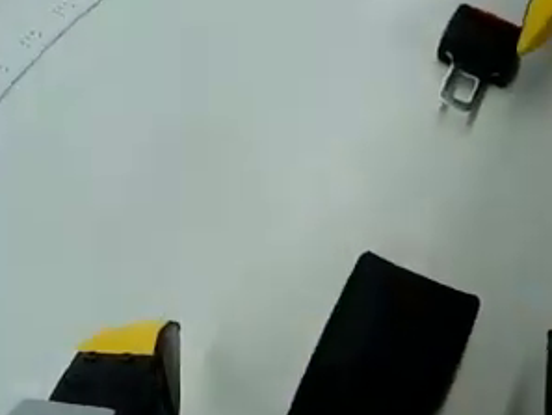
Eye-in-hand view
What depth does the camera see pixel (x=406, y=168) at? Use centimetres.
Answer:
It's roughly 19.3 centimetres from the lens.
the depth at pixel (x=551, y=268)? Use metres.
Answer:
0.158 metres, roughly.
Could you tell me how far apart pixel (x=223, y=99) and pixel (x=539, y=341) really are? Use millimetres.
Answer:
Around 212 millimetres, point to point.
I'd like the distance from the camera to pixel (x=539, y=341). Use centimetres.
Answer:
About 14.4 centimetres.
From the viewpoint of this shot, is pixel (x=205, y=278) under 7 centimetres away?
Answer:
no
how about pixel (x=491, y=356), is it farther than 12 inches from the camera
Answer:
no
